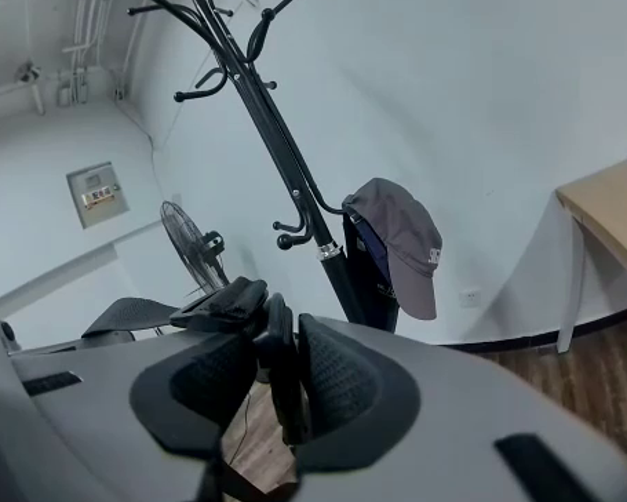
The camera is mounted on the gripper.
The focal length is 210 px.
**Work out how far the grey cap at (401,243) is from the camera's viewpoint. Report lengths in feet.**
1.3

**What distance is there between the grey cap at (401,243) and the surface at (178,299) in feet?**
7.8

**Report the depth value at the surface at (285,270). Report lengths in feet.**
5.1

**From this vantage point, how far off is the surface at (181,239) in feet?**
4.3

**the depth at the surface at (178,299) in feet?**
6.6

**Under 2 feet from the camera, the surface at (199,123)?**
No

